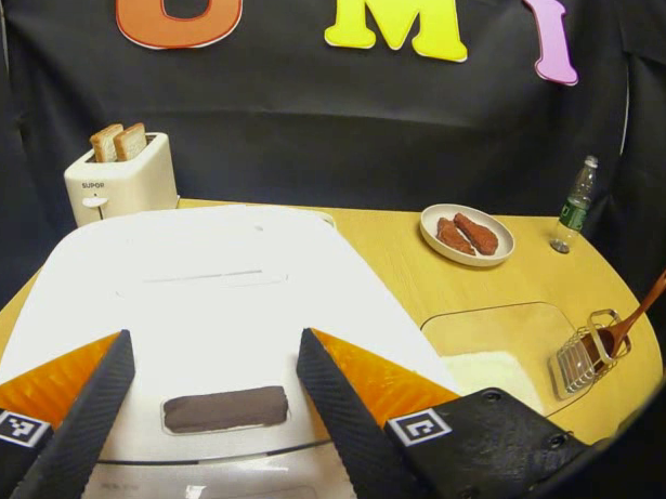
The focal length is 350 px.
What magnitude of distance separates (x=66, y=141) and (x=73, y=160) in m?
0.056

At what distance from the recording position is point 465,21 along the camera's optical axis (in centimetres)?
56.2

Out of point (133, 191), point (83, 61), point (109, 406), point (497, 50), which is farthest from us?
point (497, 50)

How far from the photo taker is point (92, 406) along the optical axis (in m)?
0.082

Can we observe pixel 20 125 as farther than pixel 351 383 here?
Yes

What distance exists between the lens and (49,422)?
0.063m

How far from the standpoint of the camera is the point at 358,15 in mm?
533

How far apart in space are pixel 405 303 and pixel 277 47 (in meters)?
0.550

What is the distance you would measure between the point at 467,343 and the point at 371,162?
492mm

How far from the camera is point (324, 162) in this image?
2.329 ft

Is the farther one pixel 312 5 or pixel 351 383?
pixel 312 5

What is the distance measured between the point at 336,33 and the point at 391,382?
673 mm

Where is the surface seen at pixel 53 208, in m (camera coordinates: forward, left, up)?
(0.631, 0.669, 0.094)

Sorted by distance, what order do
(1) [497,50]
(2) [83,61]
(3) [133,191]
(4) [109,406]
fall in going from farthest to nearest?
(1) [497,50], (2) [83,61], (3) [133,191], (4) [109,406]

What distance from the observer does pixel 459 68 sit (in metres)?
0.627

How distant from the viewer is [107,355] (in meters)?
0.112

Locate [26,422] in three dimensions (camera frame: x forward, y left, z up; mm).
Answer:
(54, 73, -60)

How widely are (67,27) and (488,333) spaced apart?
937 mm

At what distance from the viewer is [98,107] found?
1.718 feet

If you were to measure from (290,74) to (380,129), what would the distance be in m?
0.227

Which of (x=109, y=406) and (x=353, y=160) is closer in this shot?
(x=109, y=406)

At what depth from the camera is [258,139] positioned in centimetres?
64.8

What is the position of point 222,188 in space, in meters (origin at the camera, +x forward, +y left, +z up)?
(0.696, 0.233, 0.146)
